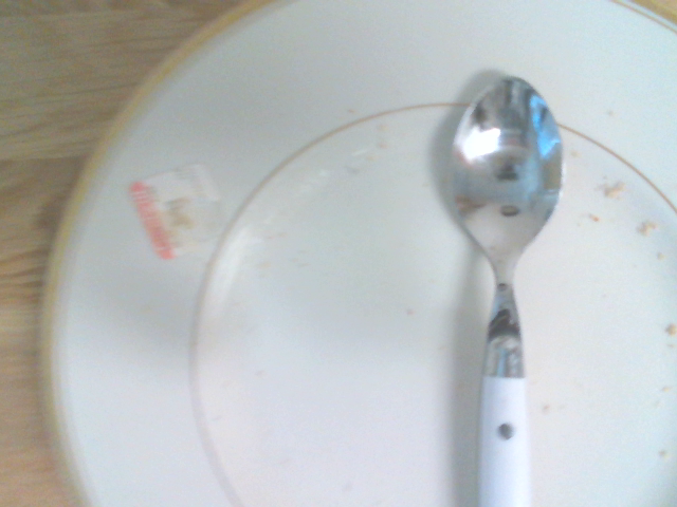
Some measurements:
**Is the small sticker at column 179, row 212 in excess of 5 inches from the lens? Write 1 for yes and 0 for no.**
1

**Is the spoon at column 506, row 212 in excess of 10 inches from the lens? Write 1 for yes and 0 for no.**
0

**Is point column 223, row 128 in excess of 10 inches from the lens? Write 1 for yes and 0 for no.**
0

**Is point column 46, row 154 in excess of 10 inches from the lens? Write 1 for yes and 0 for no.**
0

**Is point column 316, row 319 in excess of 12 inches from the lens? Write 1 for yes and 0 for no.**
0

